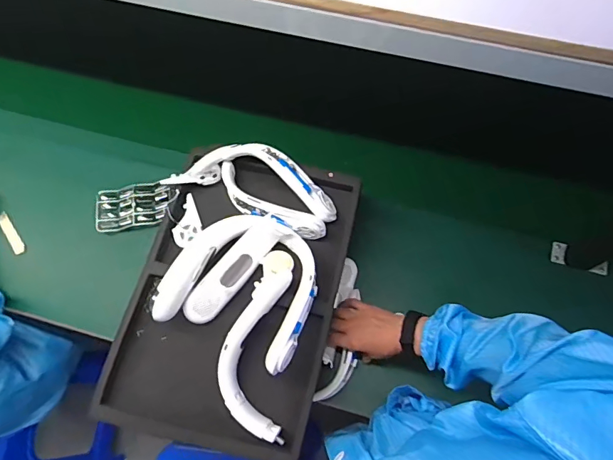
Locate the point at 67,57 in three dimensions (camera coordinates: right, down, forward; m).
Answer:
(-0.622, -0.452, 1.184)

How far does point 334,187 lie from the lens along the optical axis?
27.38 inches

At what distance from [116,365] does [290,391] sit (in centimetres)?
25.7

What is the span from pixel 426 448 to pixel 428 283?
71.4 centimetres

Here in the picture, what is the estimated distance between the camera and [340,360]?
0.713 meters

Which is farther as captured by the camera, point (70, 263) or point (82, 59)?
point (82, 59)

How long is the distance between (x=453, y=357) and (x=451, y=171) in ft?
1.447

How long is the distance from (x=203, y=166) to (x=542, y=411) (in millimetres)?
597

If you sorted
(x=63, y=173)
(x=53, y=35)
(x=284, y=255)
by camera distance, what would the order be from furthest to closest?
1. (x=53, y=35)
2. (x=63, y=173)
3. (x=284, y=255)

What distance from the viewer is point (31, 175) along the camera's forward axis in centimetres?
96.7

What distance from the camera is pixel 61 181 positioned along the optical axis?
963mm

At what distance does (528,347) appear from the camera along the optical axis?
0.466 meters

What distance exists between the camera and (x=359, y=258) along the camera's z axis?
1155 millimetres

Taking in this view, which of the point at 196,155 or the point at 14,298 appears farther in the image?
the point at 14,298

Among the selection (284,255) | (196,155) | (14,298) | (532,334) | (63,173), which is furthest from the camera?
(63,173)

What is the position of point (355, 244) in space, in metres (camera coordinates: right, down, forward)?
(0.134, 0.040, 1.147)

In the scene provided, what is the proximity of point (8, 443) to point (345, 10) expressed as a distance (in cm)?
125.0

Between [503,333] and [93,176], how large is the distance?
868mm

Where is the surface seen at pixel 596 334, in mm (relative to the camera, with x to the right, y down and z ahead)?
(293, 105, 408)

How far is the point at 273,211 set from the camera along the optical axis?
2.201ft

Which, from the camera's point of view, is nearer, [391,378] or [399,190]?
[391,378]

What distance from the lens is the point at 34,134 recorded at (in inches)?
39.44

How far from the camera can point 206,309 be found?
25.42 inches
